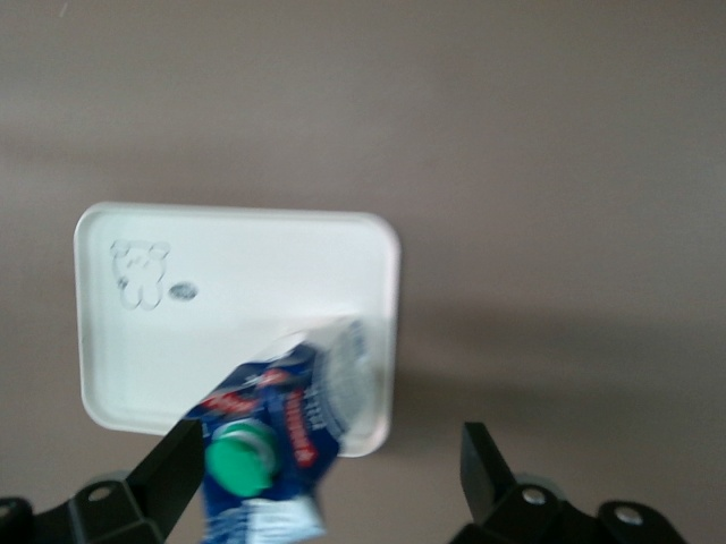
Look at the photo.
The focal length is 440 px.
The estimated depth of the green cap at pixel (x=241, y=462) from the camera is 19.9 centimeters.
The distance between the lens and the milk at pixel (x=283, y=425) is 21.5 centimeters.
The image puts point (x=686, y=184) at a depth of 34.2 centimeters.
The camera sees the tray at pixel (x=226, y=306) at a depth of 40.7 centimeters.
Point (x=665, y=341) appears at a camera distance of 35.8 centimeters.
From the lens, point (x=82, y=511) is about 10.0 centimeters away.
The camera's distance to point (x=391, y=473) is greater than its distance to point (x=677, y=93) by 6.9 centimeters.
